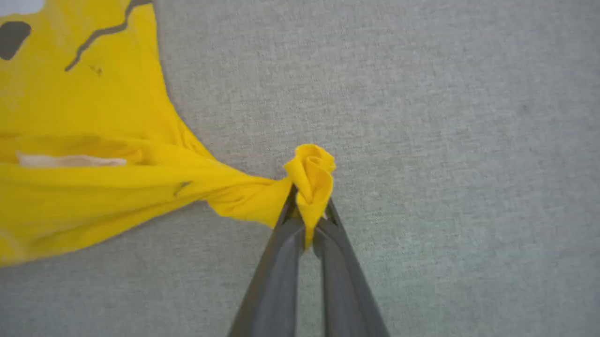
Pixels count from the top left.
Question: How far does the spot at pixel (228, 222) lie from the point of view of this shot, in cm?
Answer: 11.7

Question: I want to know how far the spot at pixel (508, 252) is from the camera. Answer in cm.
Answer: 11.5

Question: In this picture, how far from the camera is the spot at pixel (462, 121), in cm?
Answer: 11.6

Question: Give me the range from the camera to the spot at pixel (409, 55). Answer in cm.
Answer: 12.2

Question: Based on this photo, what's the distance between the spot at pixel (228, 222) and the spot at pixel (409, 55), in cm?
Answer: 12.9

Question: How far off is the spot at pixel (530, 132) from whoever took this picture, in cm?
Answer: 11.5

